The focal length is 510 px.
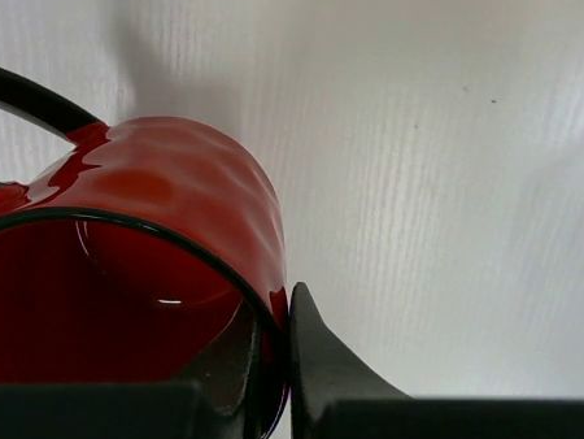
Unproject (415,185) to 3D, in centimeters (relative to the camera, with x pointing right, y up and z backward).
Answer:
(5.8, 1.6, -24.1)

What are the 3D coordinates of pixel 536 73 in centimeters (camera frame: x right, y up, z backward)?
(10.7, 6.4, -22.6)

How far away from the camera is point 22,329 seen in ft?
0.46

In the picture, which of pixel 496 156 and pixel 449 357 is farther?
pixel 449 357

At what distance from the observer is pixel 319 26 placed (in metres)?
0.21

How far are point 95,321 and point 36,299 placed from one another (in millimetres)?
21

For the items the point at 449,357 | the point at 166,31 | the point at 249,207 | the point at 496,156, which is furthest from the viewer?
the point at 449,357

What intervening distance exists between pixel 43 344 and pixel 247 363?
88 millimetres

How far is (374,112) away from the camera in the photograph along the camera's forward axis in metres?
0.23

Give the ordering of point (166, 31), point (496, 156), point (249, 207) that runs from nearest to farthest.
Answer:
point (249, 207)
point (166, 31)
point (496, 156)

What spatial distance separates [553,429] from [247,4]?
0.674 feet

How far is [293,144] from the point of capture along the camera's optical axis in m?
0.23

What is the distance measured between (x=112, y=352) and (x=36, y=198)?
0.223ft

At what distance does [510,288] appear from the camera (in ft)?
0.87

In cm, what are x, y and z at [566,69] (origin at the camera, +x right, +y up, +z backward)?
(12.1, 6.6, -22.6)

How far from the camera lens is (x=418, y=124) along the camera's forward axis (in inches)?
9.07

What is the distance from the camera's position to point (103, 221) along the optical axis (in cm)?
10.3

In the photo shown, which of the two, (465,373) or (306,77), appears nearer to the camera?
(306,77)

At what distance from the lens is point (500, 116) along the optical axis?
232 millimetres

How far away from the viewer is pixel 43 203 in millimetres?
107

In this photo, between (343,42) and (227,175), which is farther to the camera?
(343,42)

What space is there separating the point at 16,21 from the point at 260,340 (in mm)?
182

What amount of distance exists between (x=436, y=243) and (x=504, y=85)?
7.9 centimetres
